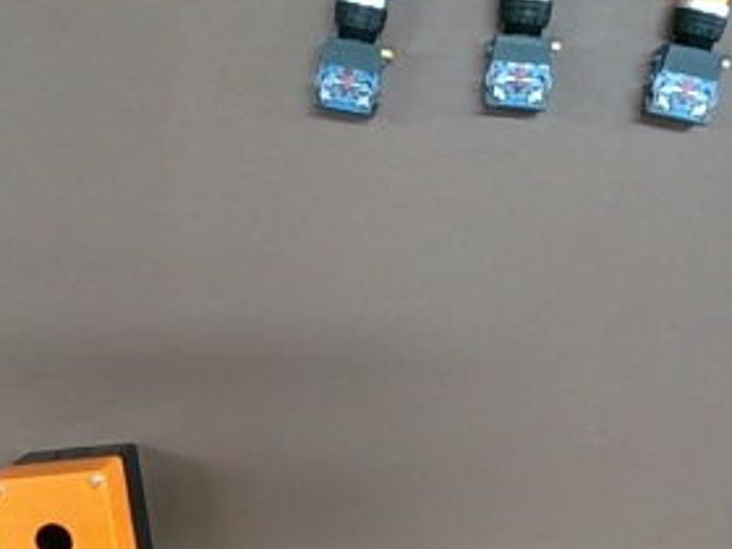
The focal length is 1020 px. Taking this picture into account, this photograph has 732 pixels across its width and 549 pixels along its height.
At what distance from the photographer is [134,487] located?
0.622 m

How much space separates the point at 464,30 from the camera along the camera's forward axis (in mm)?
594

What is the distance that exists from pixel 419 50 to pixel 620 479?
0.938 ft

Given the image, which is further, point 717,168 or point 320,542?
point 320,542

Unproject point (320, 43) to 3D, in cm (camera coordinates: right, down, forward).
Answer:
(-2.6, -13.3, 60.1)

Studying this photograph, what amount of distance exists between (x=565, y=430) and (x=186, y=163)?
0.279 metres

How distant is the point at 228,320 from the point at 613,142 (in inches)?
9.95

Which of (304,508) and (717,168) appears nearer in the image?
(717,168)

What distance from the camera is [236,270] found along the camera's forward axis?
61.7cm

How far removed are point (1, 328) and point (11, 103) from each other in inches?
5.34

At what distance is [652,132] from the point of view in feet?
1.942

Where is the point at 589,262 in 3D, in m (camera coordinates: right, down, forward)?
(0.134, -0.007, 0.601)

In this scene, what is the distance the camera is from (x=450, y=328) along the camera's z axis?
0.611m

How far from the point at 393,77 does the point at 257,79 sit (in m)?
0.080

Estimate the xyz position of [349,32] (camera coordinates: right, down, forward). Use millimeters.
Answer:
(-9, -135, 579)

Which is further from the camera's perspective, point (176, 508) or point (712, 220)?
point (176, 508)

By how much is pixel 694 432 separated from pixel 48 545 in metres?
0.390

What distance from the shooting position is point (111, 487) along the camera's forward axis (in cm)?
57.9

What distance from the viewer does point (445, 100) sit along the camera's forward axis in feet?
1.964

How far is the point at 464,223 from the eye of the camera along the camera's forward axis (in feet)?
1.983

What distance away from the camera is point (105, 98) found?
612 mm
